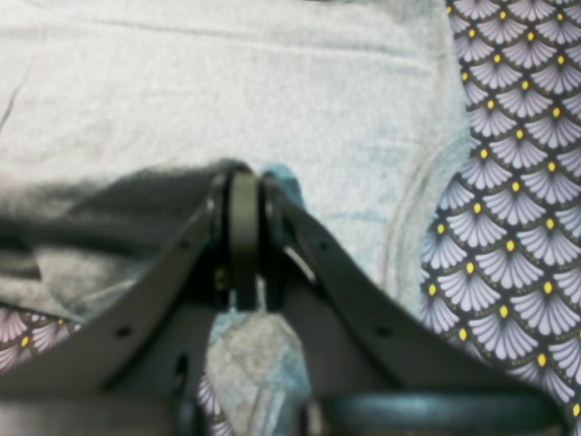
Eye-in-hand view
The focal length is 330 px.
Answer this for the image: pixel (190,25) closer to the camera than pixel (510,203)? -> No.
Find the distance between the flat shirt at pixel (172,90) and the camera. I need it in cm. -> Approximately 26.5 centimeters.
From the camera's point of view, is pixel (234,359) or pixel (105,99) farther away? -> Pixel (105,99).
what's the real distance pixel (234,359) to pixel (40,227)
I need it in cm. -> Approximately 15.9 centimeters.
In this picture, how far from the camera is pixel (399,150)? I need it in cm. -> Approximately 24.0 centimeters.
Find the depth of pixel (496,251). I need it in cm. -> Approximately 21.4 centimeters.
How far back from the lens is pixel (40,227)? I need it in cm. -> Approximately 21.1 centimeters.
Pixel (510,203) to the flat shirt at pixel (172,90), how far? I need it in cm. -> Approximately 25.8 centimeters.
